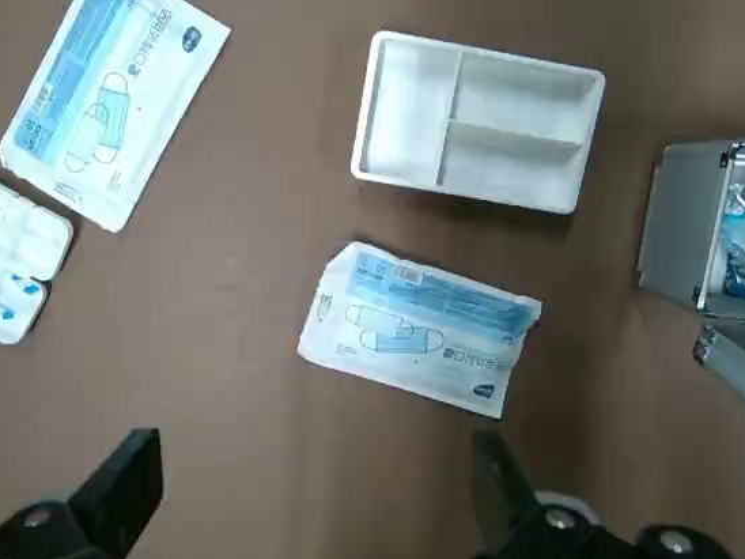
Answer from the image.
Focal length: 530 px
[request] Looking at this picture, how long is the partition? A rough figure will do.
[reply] 236 millimetres.
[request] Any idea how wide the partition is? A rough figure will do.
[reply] 146 millimetres.
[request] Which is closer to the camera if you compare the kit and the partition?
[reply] The kit.
